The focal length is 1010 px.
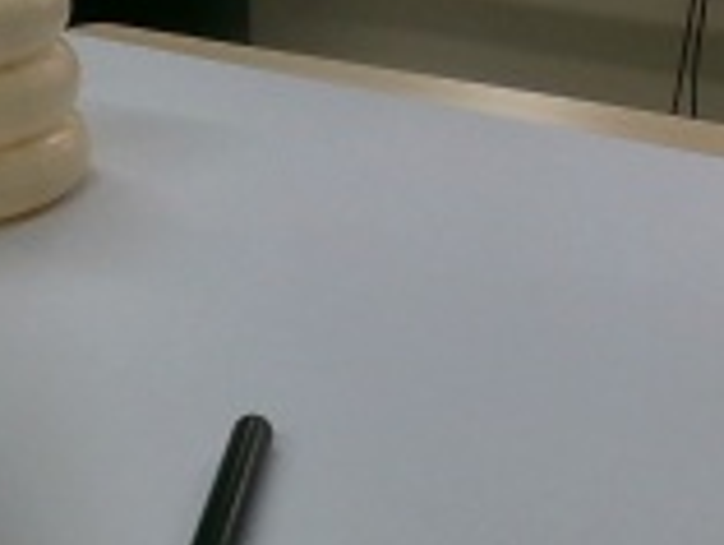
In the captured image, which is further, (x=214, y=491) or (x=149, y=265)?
(x=149, y=265)

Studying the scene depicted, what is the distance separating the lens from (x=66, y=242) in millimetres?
408

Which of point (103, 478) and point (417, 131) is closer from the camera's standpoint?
point (103, 478)

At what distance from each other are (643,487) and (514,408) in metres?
0.05

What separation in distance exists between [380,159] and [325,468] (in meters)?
0.23

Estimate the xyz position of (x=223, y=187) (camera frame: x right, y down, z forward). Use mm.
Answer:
(-62, -38, 451)

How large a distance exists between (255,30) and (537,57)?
54.8 cm

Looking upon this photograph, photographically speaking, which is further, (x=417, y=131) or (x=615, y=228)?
(x=417, y=131)

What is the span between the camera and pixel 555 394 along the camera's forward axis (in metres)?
0.30

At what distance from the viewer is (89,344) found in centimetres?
33.7

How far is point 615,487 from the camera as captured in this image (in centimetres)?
26.5

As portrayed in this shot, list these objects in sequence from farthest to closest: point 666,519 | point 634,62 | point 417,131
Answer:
1. point 634,62
2. point 417,131
3. point 666,519

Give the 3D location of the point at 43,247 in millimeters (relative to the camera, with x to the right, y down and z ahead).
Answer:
(-128, -10, 403)

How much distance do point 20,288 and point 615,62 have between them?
136.1 centimetres

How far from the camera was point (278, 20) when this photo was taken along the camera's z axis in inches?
72.87

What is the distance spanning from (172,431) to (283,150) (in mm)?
225

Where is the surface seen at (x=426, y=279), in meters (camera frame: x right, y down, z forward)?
(0.024, 0.003, 0.370)

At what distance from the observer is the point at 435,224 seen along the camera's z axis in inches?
16.26

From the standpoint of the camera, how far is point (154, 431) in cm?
29.3

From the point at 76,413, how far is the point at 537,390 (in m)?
0.14

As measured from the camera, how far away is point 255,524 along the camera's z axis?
0.26 meters

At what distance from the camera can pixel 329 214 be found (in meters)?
0.42

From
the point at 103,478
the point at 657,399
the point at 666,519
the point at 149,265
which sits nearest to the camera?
the point at 666,519
